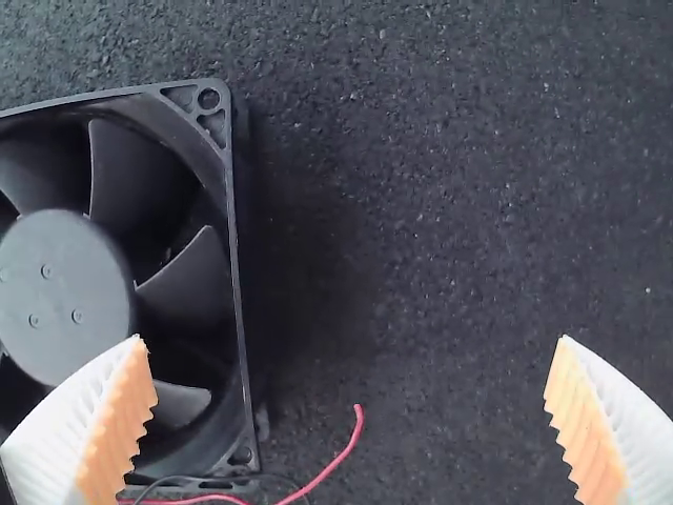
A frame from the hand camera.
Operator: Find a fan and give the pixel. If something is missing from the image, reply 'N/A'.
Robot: (106, 274)
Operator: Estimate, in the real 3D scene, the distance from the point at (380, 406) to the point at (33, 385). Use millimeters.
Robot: 96
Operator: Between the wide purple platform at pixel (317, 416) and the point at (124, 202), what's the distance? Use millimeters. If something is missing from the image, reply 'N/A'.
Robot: N/A
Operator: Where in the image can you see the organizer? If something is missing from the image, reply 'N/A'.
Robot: N/A
